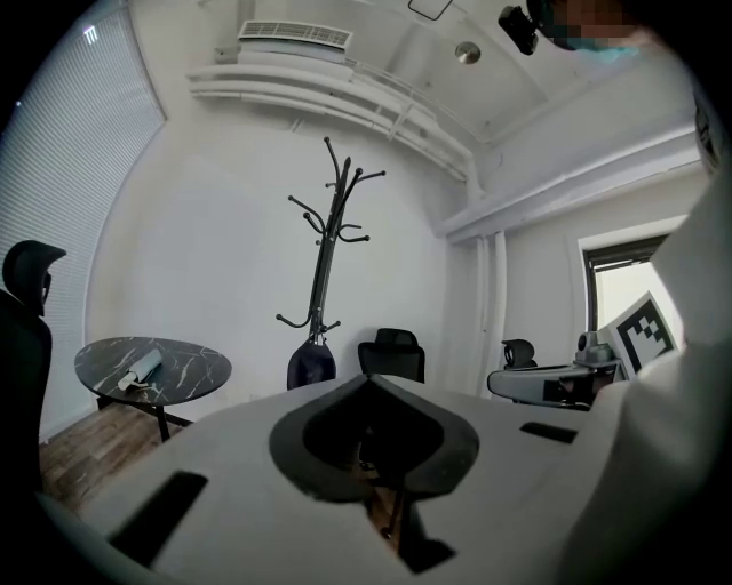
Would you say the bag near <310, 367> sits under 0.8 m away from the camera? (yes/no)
yes
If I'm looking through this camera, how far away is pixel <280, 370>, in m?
1.031 m, roughly.
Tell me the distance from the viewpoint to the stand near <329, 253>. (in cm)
It's about 58.2 cm away.
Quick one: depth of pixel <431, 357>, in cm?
The depth is 151.1 cm.
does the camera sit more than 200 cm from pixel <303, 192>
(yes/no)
no
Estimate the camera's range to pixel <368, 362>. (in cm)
Looks like 114.1 cm.
